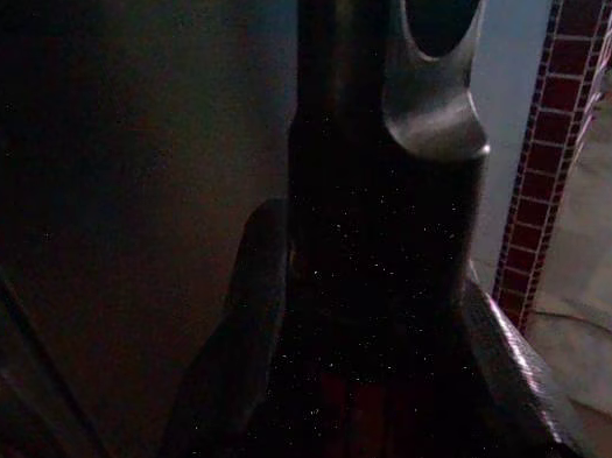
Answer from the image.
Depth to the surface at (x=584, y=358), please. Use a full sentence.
The distance between the lens and the surface at (x=584, y=358) is 0.915 m.
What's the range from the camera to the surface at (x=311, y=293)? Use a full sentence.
The picture puts the surface at (x=311, y=293) at a depth of 0.062 m.
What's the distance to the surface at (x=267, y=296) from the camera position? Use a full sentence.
Measured from the camera, the surface at (x=267, y=296) is 0.069 m away.
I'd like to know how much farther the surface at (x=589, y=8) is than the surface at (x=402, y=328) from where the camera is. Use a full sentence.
The difference in camera distance, the surface at (x=589, y=8) minus the surface at (x=402, y=328), is 0.483 m.
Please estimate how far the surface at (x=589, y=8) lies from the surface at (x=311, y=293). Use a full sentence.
The surface at (x=311, y=293) lies at a distance from the surface at (x=589, y=8) of about 0.643 m.
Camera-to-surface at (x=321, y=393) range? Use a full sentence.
The z-distance from the camera to the surface at (x=321, y=393) is 0.066 m.
